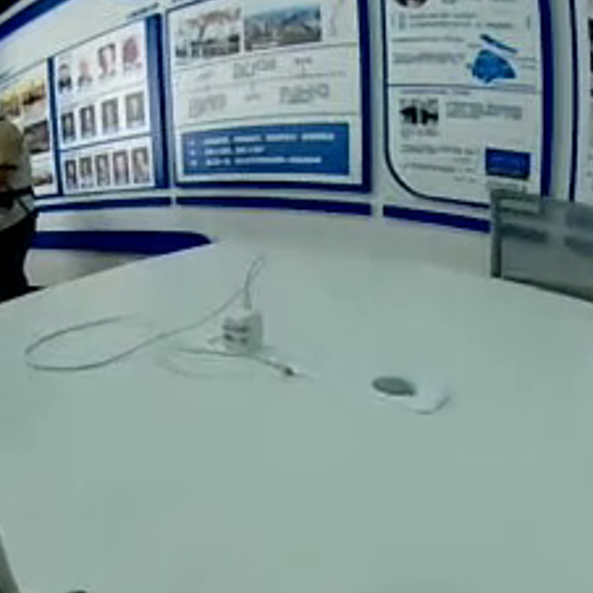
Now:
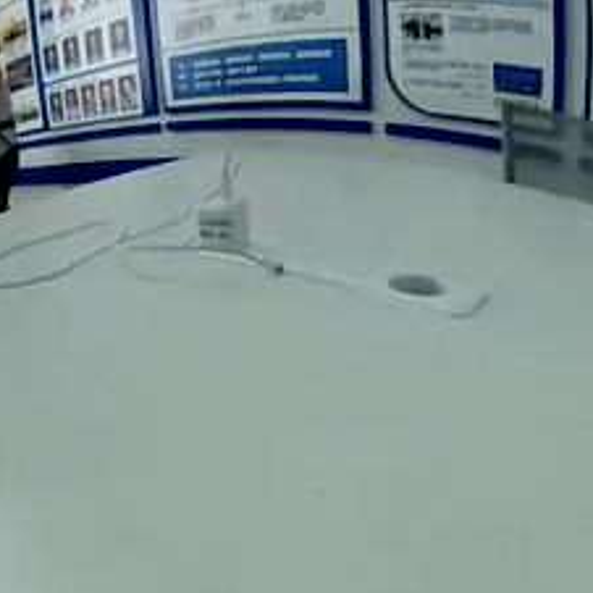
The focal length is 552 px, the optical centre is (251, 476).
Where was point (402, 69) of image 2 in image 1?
[400, 153]
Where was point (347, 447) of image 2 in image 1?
[336, 511]
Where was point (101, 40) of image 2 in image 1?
[116, 111]
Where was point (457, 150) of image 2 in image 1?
[449, 232]
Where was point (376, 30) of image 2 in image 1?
[376, 114]
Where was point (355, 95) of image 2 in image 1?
[355, 178]
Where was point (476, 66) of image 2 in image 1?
[468, 151]
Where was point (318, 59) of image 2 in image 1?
[322, 141]
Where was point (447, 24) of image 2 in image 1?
[442, 110]
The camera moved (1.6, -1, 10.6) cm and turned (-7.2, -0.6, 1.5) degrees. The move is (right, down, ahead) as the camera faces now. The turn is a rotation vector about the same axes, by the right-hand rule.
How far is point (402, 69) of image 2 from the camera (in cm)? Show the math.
Same point in image 1: (400, 153)
Lens distortion: too large to triangulate
Depth by eye ≈ 162.5 cm
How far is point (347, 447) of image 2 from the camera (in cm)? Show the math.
Same point in image 1: (336, 511)
Lens distortion: small
With the camera's turn undone = (336, 511) rotated by (7.2, 0.6, -1.5) degrees = (342, 439)
Parallax in y = 439 − 447 = -8 px, too small to triangulate
Depth by eye ≈ 22.2 cm
